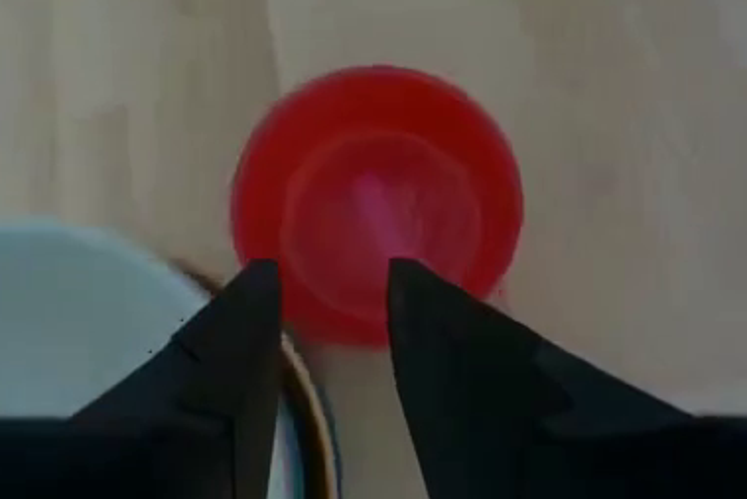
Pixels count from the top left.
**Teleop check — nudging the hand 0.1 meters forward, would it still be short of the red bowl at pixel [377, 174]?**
Yes.

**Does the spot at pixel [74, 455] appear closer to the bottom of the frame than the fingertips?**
Yes.

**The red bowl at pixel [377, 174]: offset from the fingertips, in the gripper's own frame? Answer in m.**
0.035 meters to the right, 0.050 meters down, 0.198 meters forward.

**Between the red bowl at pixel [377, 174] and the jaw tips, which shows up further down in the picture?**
The jaw tips.

